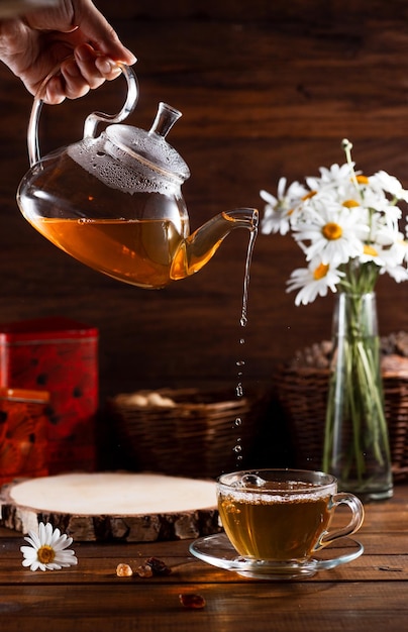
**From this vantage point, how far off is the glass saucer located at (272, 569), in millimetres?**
1227

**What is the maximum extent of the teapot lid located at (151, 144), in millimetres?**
73

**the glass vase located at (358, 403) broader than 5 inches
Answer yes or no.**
No

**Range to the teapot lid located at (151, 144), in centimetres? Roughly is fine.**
126

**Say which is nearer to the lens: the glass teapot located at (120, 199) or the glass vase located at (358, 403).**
glass teapot

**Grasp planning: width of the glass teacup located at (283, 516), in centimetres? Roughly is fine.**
8

